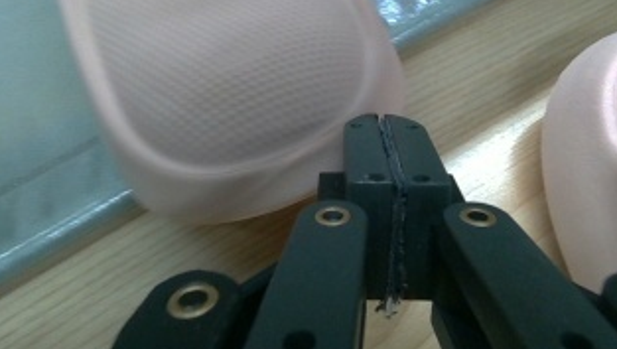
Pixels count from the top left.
> Tell me the distance between the camera and pixel <485, 308>. I need it in centimeters.
5.7
> Report the depth value at the soft pink foam slide sandal near <221, 68>. I need it in centimeters.
10.6
> distance from the soft pink foam slide sandal near <221, 68> to pixel <485, 308>, in centimeters?
8.0
> Relative to the camera, is pixel <614, 135> farther off than pixel <48, 44>? Answer yes or no.
no
> I'd like the distance from the camera to pixel <144, 68>. I need it in centimeters.
11.1
> From where this photo was taken, how far away is pixel <188, 229>, in centimeters?
13.7
> How far does pixel <48, 44> sit from pixel <144, 68>, in centimeters?
8.2
